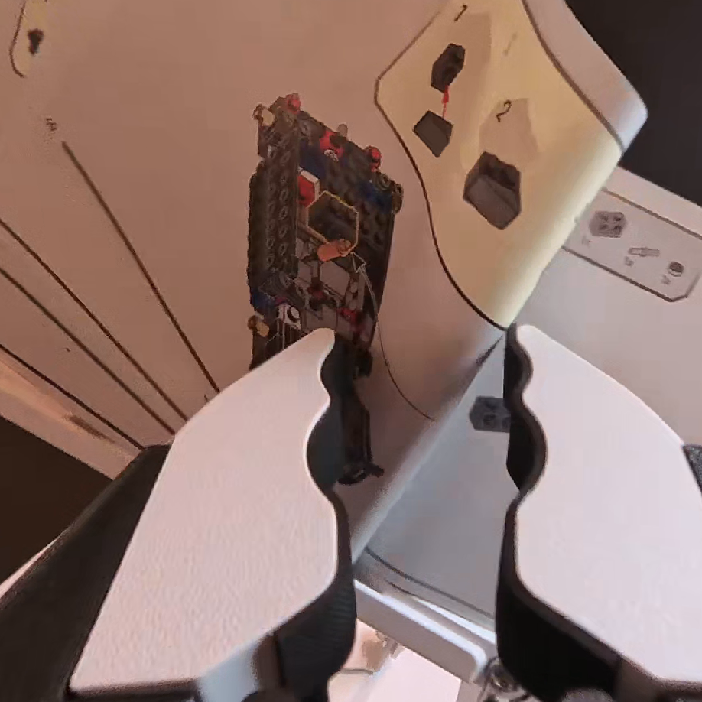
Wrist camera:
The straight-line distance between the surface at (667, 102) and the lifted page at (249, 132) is one hundred one millimetres.
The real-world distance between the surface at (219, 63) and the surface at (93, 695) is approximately one hundred forty millimetres.
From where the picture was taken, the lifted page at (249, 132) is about one hundred fifty-six millimetres away.
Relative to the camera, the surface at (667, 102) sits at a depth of one hundred forty-two millimetres.
